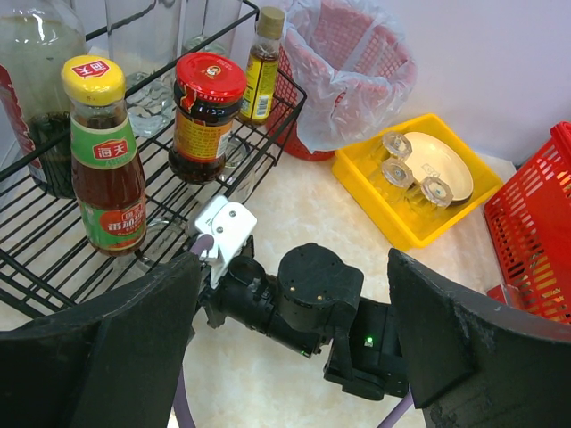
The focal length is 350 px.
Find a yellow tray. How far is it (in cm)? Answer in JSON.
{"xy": [351, 169], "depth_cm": 65.1}
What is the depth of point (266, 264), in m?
0.551
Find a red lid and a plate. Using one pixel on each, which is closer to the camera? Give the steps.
Red lid: at (209, 76), depth ≈ 31.8 cm
Plate: at (431, 158), depth ≈ 83.1 cm
Depths: 31.8 < 83.1
Closer: red lid
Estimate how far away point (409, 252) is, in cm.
66.6
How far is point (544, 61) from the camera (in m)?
0.766
